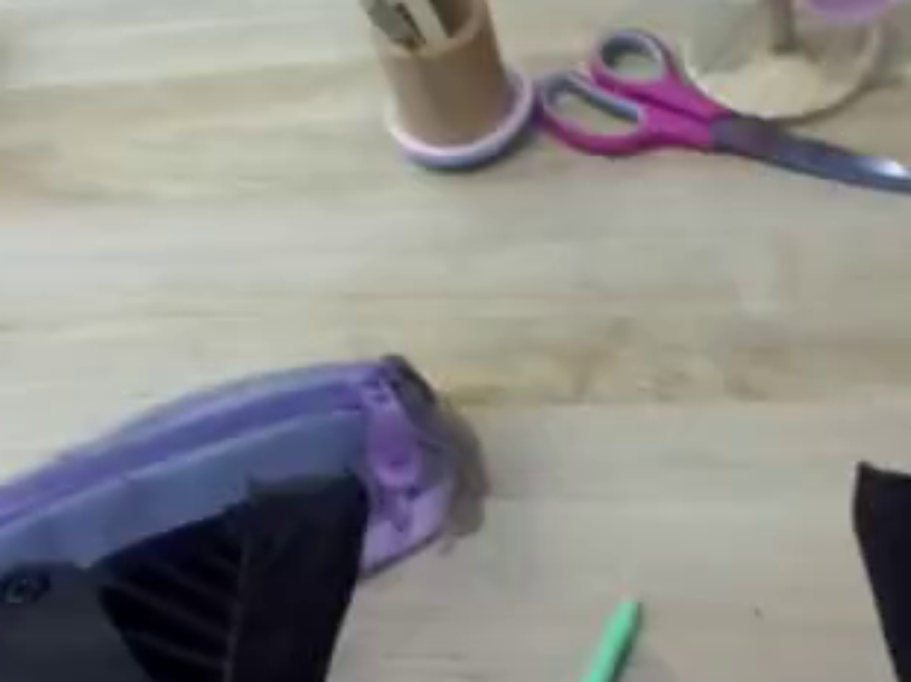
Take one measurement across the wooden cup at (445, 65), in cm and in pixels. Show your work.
Physical size ≈ 5.3 cm
Opposite edges: (391, 84), (494, 49)
Apparent size = √((494 − 391)² + (84 − 49)²) = 109 px
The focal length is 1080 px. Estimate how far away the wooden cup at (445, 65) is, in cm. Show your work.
Depth = focal length × physical size ÷ apparent size = 1080 × 5.3 ÷ 109 = 52.5 cm
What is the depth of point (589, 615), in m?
0.43
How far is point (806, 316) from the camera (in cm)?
48.0
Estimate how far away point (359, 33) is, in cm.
62.1
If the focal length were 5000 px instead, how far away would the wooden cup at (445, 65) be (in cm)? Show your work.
Depth = focal length × physical size ÷ apparent size = 5000 × 5.3 ÷ 109 = 243.1 cm
